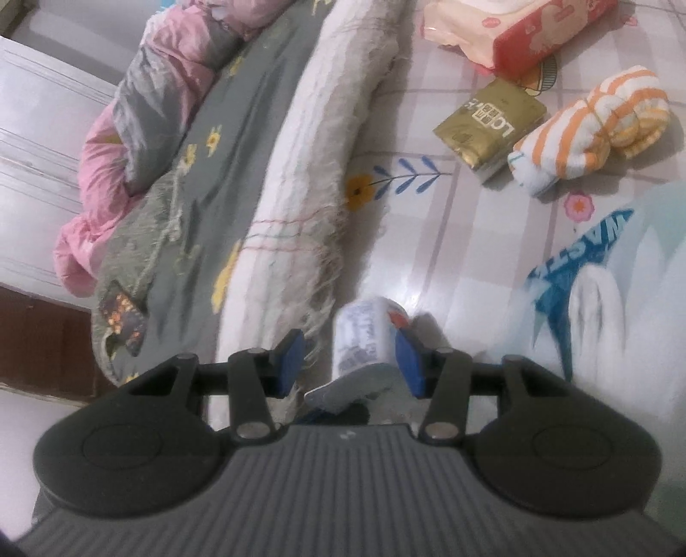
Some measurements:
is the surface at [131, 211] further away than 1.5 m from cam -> No
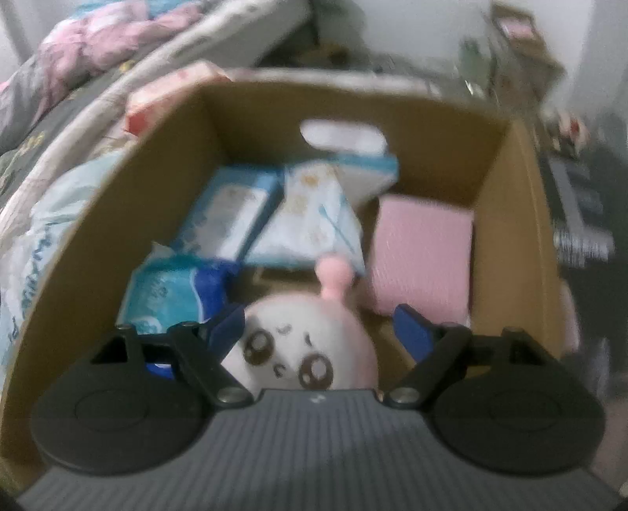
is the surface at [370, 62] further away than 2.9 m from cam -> No
